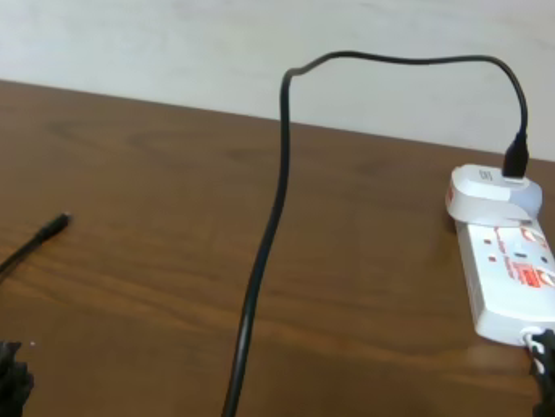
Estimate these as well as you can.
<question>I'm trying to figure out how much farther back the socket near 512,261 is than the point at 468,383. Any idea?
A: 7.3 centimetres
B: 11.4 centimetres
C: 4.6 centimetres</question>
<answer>A</answer>
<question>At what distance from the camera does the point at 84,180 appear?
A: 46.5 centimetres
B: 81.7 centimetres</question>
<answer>A</answer>
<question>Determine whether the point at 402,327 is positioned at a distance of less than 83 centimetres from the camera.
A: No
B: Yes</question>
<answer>B</answer>
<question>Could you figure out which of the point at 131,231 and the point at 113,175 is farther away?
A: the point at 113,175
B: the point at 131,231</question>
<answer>A</answer>
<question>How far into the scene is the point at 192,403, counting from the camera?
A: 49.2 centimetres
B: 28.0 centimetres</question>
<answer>B</answer>
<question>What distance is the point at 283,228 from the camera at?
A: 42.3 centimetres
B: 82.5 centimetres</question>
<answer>A</answer>
